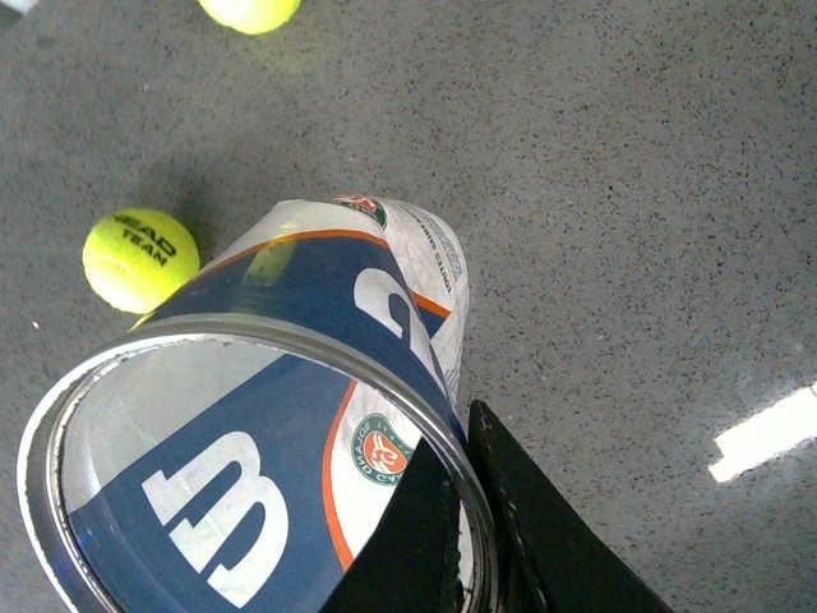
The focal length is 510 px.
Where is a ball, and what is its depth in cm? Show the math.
Position in the image: (141, 254)
Opposite edges: (95, 292), (178, 222)
Size in the image = sqrt((178 - 95)^2 + (292 - 222)^2) = 109 px
True size ≈ 6.5 cm
Distance = focal length * true size / size in the image = 510 * 6.5 / 109 = 30.4 cm
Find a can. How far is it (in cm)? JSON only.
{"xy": [213, 465], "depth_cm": 11.8}
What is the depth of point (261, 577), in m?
0.113
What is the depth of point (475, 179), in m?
0.323
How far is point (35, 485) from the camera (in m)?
0.085
